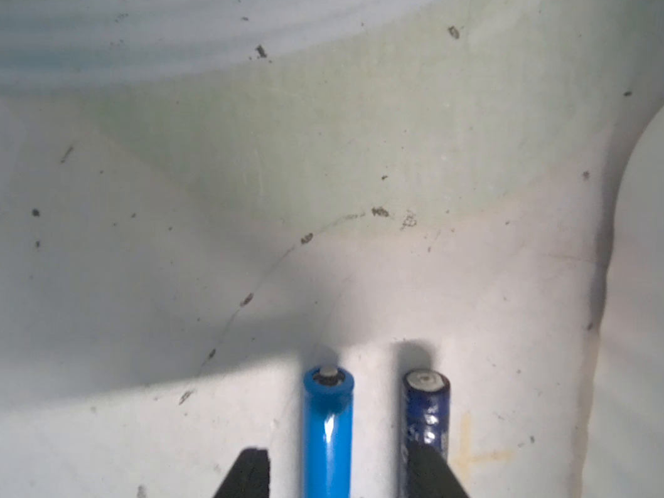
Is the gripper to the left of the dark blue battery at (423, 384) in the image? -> Yep.
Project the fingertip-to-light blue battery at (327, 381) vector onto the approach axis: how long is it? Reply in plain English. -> 0.8 in ahead.
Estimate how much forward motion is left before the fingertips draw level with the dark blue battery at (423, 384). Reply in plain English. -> 0.8 in ahead.
